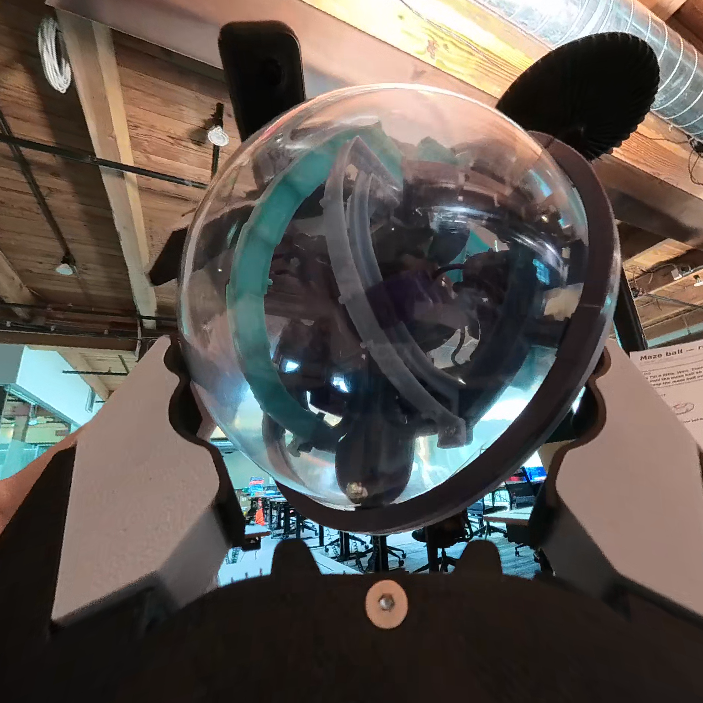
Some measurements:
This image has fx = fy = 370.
The camera depth at the point at column 471, row 220 is ninety-eight millimetres.
Straight-line distance, the maze ball at column 422, row 242 to the black round disc at column 588, row 85: one thousand sixty-one millimetres.
The metal duct at column 564, row 5 is at a depth of one thousand two hundred seventy-three millimetres.
